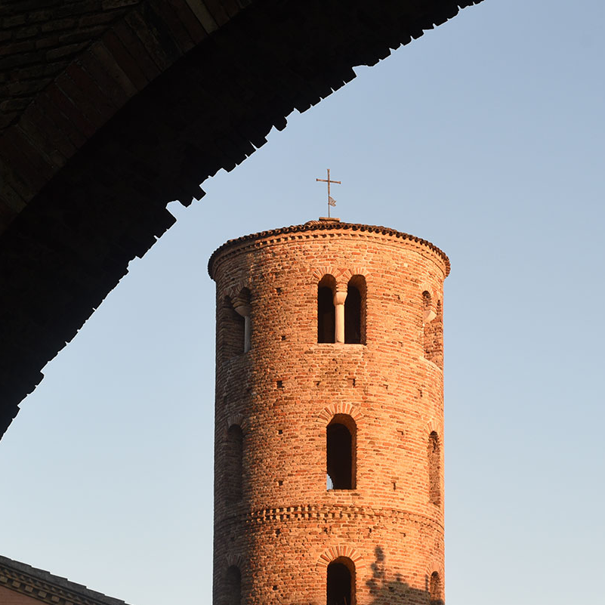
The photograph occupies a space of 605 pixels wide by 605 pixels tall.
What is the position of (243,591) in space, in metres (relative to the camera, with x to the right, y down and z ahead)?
(-1.08, 5.28, 27.46)

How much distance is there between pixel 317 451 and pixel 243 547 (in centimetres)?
225

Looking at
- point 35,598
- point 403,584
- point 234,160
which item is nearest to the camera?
point 234,160

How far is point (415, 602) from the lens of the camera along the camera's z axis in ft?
90.1

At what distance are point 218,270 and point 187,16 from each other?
81.1 ft

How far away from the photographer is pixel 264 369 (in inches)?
1114

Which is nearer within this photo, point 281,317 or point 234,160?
point 234,160

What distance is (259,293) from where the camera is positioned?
94.3ft

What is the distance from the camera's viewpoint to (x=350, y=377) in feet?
91.7

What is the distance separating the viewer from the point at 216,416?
2929 cm

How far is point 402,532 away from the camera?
27650 mm

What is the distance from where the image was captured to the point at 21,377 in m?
5.89

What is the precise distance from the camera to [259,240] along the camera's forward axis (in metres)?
29.2

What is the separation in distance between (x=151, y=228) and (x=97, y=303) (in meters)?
0.36

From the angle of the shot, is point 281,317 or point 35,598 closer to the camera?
point 35,598

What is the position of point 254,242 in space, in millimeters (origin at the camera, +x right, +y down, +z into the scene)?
(-919, -1151, 29252)

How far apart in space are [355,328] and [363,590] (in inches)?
199

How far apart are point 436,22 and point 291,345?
73.9 ft

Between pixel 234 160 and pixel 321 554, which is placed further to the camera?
pixel 321 554

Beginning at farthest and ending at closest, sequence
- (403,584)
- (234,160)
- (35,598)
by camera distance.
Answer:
(403,584), (35,598), (234,160)

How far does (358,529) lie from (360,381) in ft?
8.95

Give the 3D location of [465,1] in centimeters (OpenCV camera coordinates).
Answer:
(61, -113, 572)

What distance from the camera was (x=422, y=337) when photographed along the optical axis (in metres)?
29.1
